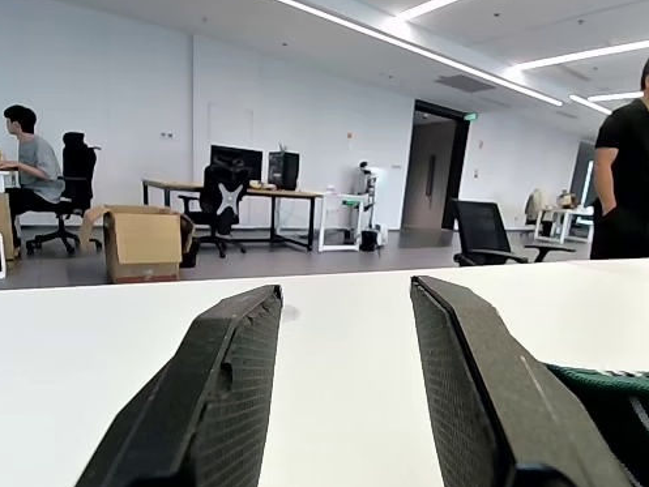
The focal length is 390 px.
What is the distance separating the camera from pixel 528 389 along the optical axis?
0.058 meters

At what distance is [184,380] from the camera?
0.061 m

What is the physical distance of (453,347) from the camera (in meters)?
0.066

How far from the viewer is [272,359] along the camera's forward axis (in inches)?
3.57

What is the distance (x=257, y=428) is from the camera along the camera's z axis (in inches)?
3.01
